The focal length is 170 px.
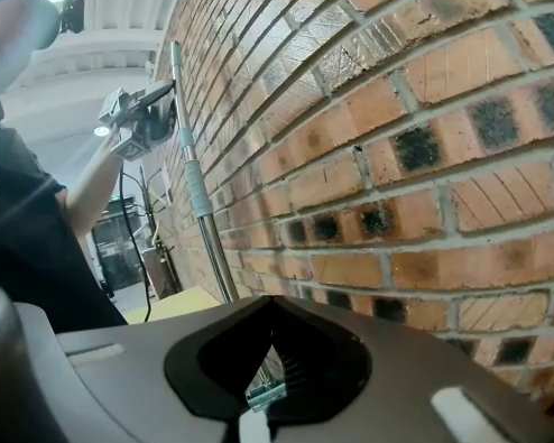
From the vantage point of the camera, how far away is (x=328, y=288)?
257 millimetres

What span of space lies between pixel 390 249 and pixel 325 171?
122 millimetres

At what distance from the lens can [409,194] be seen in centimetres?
14.3

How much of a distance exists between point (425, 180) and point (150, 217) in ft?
4.954

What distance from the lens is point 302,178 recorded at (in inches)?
9.37

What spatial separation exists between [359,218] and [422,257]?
82 mm

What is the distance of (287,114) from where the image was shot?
8.71 inches

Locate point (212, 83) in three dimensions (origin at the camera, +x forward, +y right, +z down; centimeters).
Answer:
(34.4, -16.5, -35.6)

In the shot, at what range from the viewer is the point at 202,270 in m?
0.902

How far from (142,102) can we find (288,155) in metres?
0.311

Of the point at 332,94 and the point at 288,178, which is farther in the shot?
the point at 288,178

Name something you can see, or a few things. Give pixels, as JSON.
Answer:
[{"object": "mop pole", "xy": [197, 194]}]

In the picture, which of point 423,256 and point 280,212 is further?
point 280,212

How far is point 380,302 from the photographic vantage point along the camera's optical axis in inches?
7.60

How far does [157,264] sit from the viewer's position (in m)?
2.551

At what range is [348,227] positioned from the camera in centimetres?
20.5

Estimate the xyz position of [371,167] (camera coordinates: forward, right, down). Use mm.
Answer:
(164, 102, -57)

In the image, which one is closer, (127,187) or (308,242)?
(308,242)
